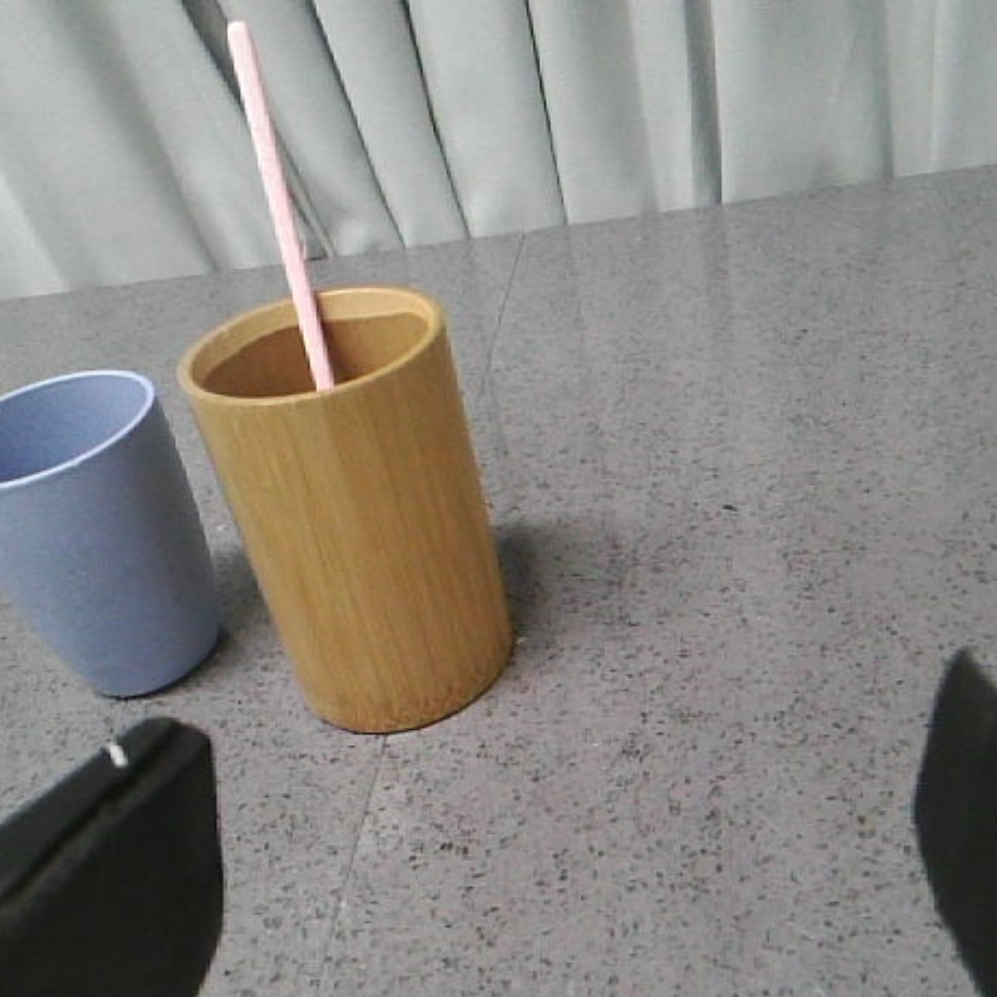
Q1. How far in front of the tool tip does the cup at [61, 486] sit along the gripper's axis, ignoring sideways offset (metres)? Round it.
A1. 0.22

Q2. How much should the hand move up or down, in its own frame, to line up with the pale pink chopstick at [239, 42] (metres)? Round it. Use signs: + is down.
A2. -0.09

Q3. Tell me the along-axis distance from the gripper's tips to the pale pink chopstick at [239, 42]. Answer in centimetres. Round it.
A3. 26

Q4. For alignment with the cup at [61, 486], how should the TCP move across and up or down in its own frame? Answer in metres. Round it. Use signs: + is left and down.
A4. (0.16, 0.05)

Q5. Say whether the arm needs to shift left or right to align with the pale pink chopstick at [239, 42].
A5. left

